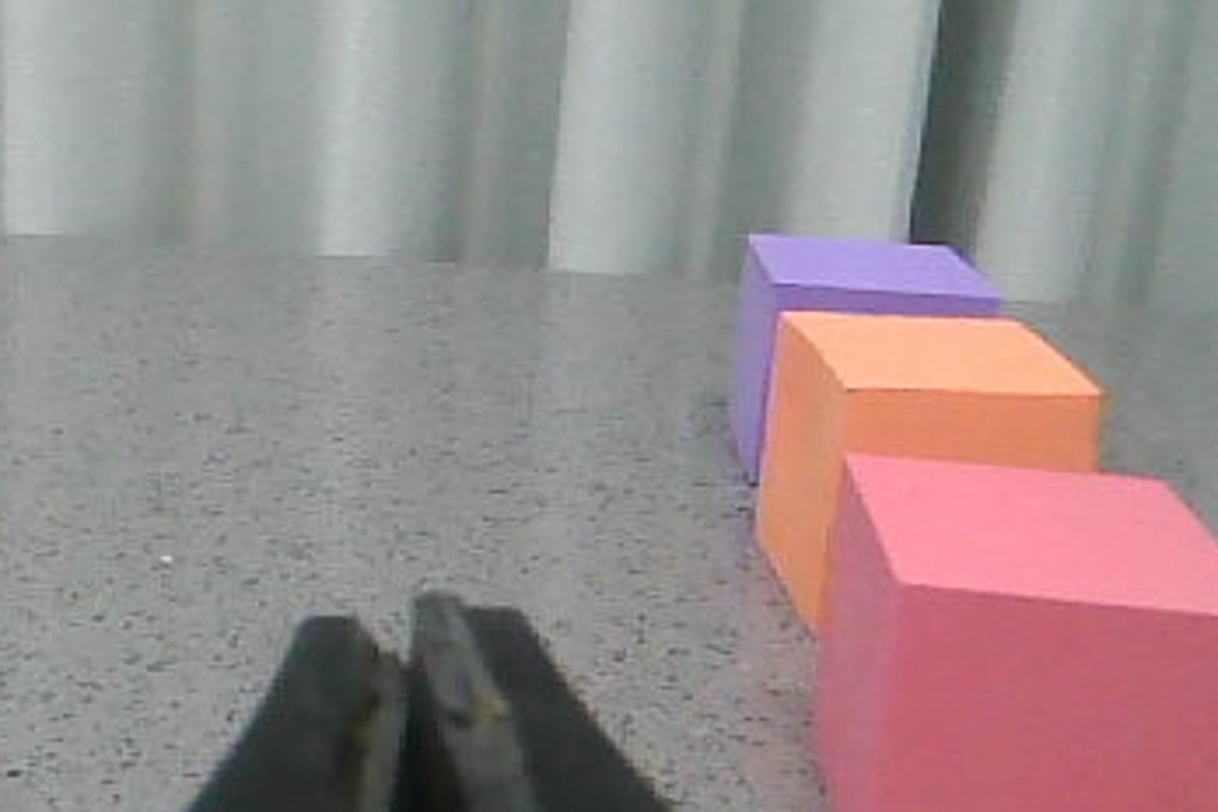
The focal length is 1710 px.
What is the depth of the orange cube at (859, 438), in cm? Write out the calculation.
Physical span: about 7.7 cm
Opposite edges: (760, 497), (1037, 334)
Apparent span = sqrt((1037 - 760)^2 + (497 - 334)^2) = 321 px
Distance from the camera = focal length * physical span / apparent span = 1710 * 7.7 / 321 = 41.0 cm
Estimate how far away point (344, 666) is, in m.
0.110
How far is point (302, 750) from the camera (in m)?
0.099
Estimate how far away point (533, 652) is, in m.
0.112
